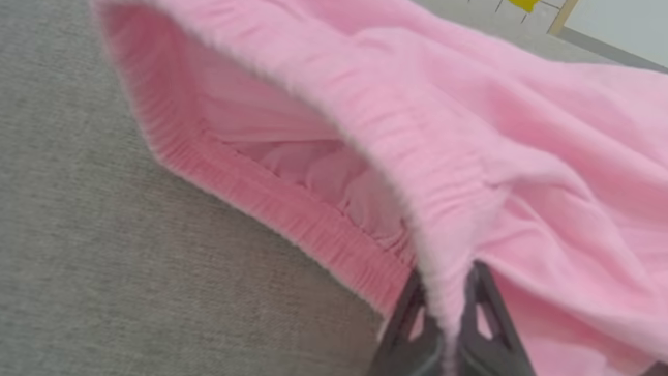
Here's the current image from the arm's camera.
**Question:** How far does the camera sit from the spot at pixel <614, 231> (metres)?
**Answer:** Approximately 0.133m.

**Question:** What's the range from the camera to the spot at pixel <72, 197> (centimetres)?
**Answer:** Approximately 16.5cm.

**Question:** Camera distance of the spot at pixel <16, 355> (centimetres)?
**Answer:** Approximately 13.5cm.

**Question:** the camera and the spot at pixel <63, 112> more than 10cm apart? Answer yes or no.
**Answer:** Yes.

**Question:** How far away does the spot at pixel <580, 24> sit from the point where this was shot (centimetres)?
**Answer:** Approximately 97.2cm.

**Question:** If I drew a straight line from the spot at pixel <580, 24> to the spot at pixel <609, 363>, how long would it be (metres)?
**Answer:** Approximately 1.010m.

